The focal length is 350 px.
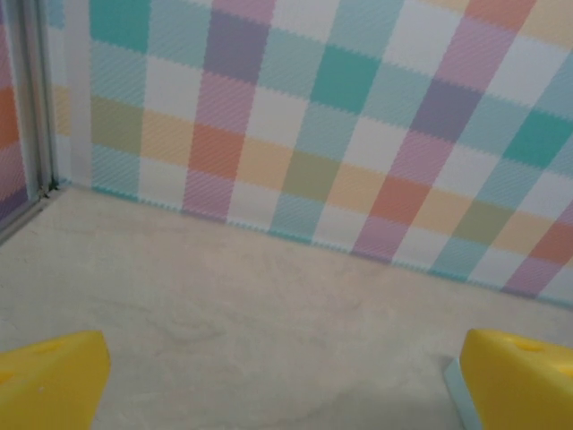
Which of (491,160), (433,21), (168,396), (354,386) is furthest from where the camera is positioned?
(491,160)

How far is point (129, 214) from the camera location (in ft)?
2.002

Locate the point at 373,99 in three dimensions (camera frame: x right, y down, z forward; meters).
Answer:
(0.149, -0.187, 0.566)

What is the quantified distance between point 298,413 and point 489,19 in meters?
0.589

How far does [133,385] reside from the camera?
0.375m

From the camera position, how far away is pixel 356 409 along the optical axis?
421mm

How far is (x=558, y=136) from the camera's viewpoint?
1.923 feet

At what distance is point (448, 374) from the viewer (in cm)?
49.0

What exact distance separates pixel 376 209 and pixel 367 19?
323mm

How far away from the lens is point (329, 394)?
0.428 meters

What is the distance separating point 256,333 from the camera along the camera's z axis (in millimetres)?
475

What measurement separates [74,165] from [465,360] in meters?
0.711

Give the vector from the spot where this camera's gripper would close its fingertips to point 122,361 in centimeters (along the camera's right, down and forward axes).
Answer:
(-18.0, 12.9, 30.0)

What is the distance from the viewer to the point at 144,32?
1.726 feet

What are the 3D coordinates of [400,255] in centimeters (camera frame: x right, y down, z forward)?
(24.6, 8.2, 72.5)

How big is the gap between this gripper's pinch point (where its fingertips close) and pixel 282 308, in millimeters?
444

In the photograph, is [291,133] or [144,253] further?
[291,133]

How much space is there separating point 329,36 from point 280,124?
154 mm

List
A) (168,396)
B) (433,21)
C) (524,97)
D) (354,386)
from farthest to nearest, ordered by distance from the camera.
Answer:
(524,97)
(433,21)
(354,386)
(168,396)

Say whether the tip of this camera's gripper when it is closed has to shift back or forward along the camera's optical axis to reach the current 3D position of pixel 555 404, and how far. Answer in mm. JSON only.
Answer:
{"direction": "back", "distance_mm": 29}

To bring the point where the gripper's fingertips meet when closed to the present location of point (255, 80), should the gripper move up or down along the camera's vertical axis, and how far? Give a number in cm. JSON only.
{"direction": "up", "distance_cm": 25.1}

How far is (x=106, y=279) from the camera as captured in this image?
48.2 cm

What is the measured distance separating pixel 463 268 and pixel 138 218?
653mm

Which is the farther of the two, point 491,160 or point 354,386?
point 491,160

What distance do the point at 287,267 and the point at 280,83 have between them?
30.3cm

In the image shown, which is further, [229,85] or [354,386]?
[229,85]

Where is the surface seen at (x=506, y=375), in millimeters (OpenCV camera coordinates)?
(49, 35, 76)
